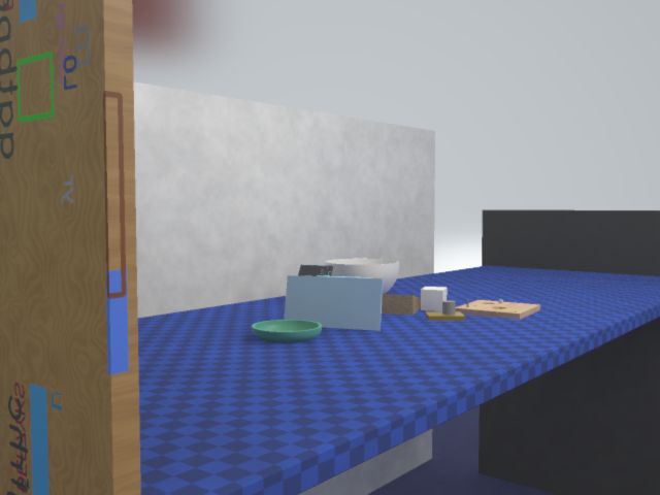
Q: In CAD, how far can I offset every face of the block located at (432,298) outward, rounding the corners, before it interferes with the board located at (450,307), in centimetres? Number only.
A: 5.4
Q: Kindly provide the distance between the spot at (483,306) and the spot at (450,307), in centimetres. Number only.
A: 12.0
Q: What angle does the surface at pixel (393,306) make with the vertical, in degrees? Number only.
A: 0
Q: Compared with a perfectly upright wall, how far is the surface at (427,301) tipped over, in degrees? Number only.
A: 0
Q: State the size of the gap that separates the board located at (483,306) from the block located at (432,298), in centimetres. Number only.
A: 2.7
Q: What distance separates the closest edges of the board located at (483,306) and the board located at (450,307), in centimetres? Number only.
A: 2.8
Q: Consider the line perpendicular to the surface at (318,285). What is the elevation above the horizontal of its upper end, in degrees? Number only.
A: 14
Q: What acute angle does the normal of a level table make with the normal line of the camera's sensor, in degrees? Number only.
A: 86
